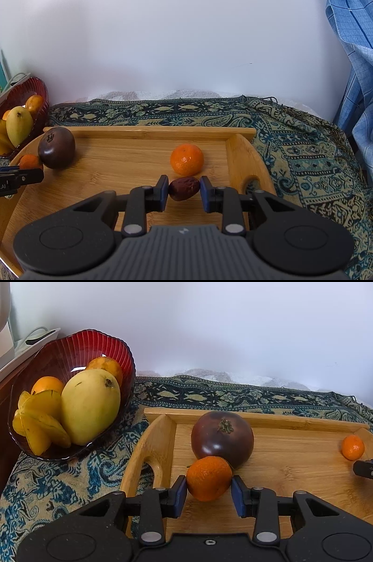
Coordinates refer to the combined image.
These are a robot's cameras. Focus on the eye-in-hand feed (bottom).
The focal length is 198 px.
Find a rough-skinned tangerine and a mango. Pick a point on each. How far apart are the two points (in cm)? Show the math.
Rough-skinned tangerine: pixel (208, 477), depth: about 13.6 cm
Mango: pixel (91, 405), depth: about 18.2 cm
Difference across the image: about 13.9 cm
Depth difference = 18.2 - 13.6 = 4.6 cm
Distance = sqrt(difference across the image^2 + depth difference^2) = sqrt(13.9^2 + 4.6^2) = 14.6 cm
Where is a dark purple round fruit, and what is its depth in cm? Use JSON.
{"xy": [222, 439], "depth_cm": 18.4}
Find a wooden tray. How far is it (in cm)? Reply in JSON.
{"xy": [290, 471], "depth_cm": 21.3}
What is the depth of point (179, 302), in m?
0.331
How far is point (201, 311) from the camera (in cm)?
34.8
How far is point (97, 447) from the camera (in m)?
0.212
